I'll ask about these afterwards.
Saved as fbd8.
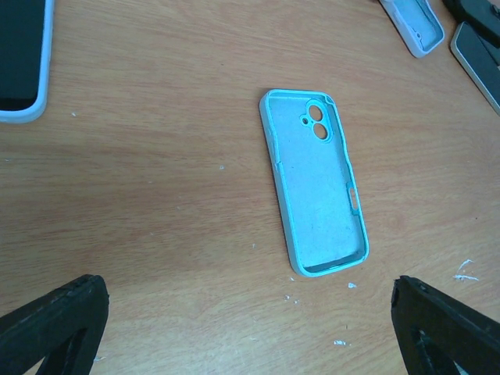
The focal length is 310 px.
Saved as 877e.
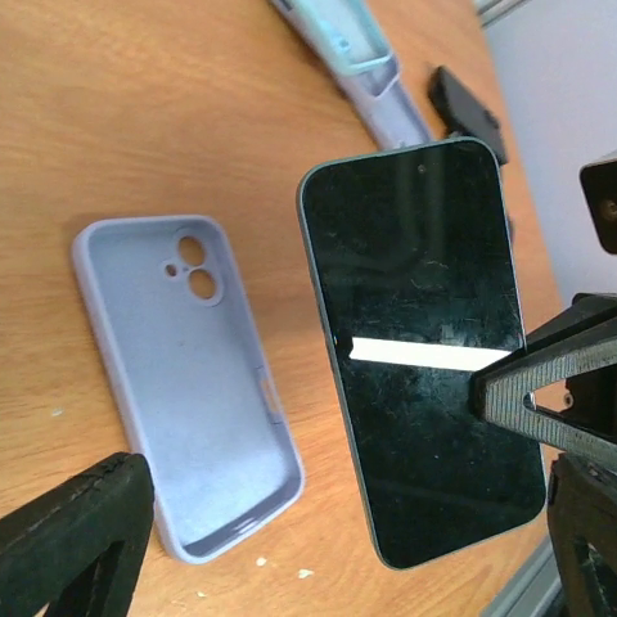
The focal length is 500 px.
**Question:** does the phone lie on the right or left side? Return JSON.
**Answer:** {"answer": "right"}

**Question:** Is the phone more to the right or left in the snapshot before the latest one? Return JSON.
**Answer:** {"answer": "left"}

